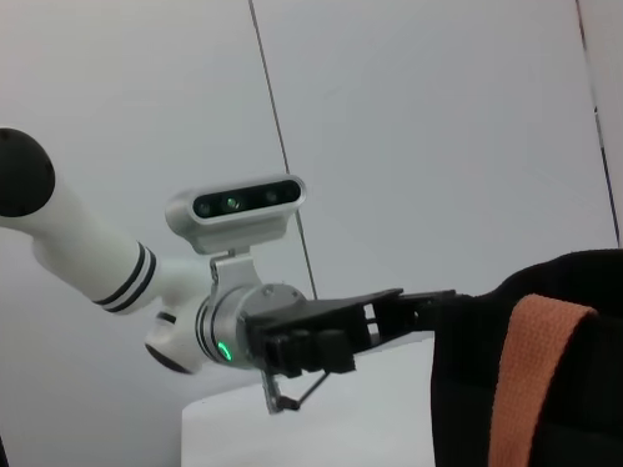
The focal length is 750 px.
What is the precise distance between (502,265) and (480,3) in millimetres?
315

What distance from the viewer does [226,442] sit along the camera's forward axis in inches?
28.76

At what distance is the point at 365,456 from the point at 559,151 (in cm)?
48.8

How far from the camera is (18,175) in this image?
0.49 metres

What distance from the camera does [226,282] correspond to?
0.56 m

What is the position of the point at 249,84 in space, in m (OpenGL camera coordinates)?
(-0.072, 0.172, -0.867)

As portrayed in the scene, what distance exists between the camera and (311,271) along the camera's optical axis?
90.3 cm

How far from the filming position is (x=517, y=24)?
909mm

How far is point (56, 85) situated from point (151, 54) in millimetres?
110

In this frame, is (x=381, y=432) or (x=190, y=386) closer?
(x=381, y=432)

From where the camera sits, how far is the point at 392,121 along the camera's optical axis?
2.947 ft

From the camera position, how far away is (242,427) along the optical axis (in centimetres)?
76.2

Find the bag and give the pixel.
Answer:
(583,386)

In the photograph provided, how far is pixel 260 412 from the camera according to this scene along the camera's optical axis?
79.1 cm

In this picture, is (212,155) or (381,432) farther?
(212,155)

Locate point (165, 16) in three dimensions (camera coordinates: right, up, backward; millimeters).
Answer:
(-164, 243, -844)

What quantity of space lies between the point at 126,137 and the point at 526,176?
18.85 inches
